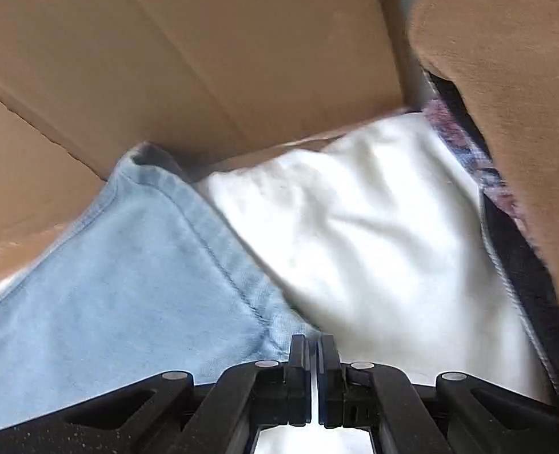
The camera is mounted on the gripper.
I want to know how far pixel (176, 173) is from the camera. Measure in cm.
27.5cm
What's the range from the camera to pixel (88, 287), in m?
0.273m
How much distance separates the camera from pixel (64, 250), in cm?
30.5cm
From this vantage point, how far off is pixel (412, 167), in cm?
21.3cm
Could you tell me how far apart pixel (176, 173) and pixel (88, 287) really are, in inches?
3.9in
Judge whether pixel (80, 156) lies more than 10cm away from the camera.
yep
